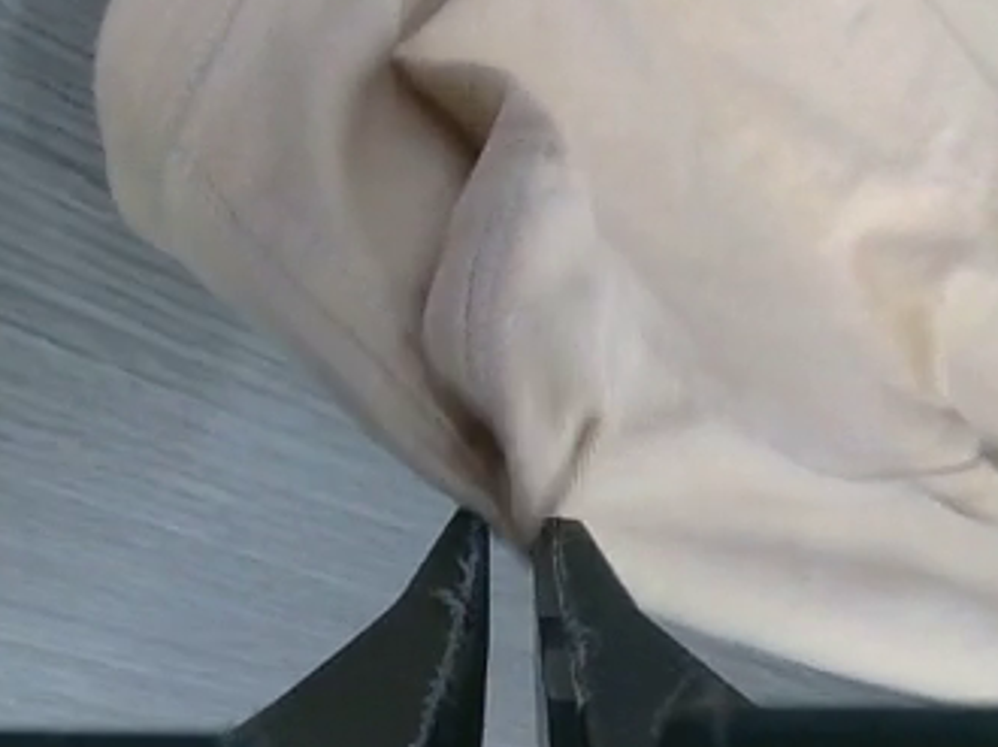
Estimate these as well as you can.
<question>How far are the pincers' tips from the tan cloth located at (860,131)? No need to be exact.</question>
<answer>7 inches</answer>
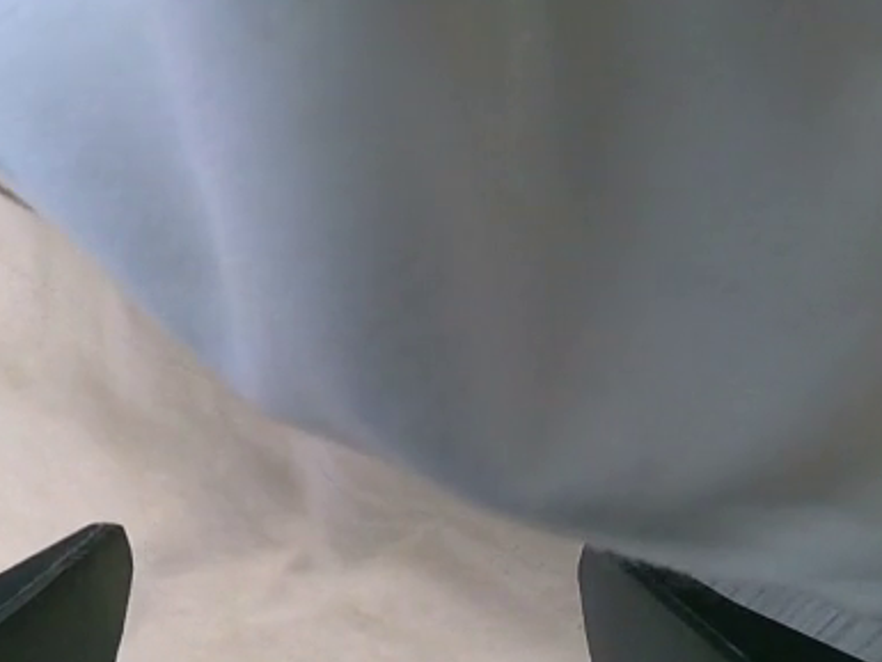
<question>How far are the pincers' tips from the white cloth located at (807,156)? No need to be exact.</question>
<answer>4 inches</answer>
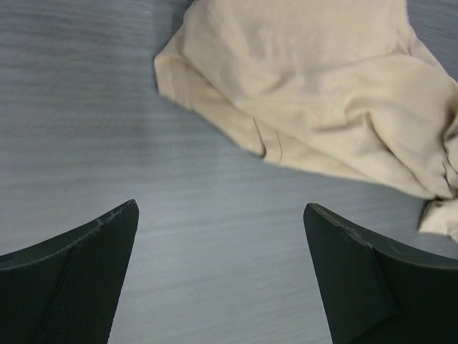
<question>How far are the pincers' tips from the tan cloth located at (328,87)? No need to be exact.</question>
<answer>6 inches</answer>
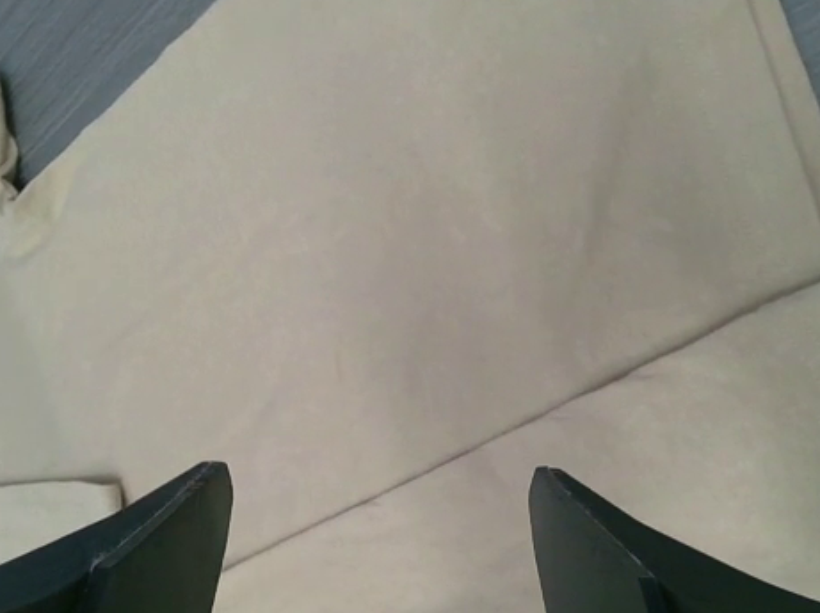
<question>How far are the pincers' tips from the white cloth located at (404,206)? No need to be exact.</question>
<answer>7 inches</answer>
